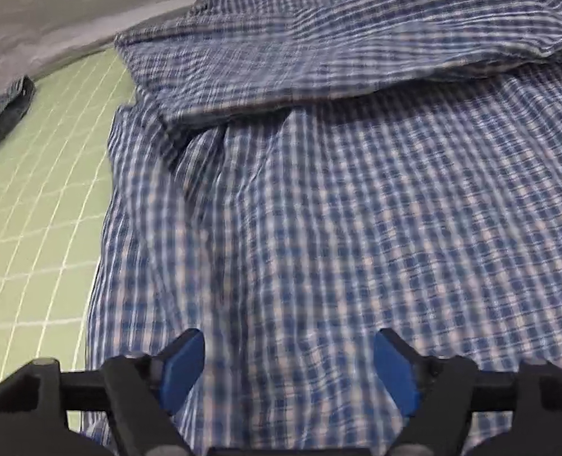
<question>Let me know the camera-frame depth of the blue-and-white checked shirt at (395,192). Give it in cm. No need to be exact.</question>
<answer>23 centimeters</answer>
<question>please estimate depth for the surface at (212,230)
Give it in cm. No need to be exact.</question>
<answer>23 centimeters</answer>
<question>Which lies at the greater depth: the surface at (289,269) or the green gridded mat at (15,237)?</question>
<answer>the green gridded mat at (15,237)</answer>
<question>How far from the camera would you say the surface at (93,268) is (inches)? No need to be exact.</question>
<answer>10 inches</answer>
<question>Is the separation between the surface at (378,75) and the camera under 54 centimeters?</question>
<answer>yep</answer>
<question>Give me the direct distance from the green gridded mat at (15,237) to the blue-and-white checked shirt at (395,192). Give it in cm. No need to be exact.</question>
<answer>30 centimeters</answer>
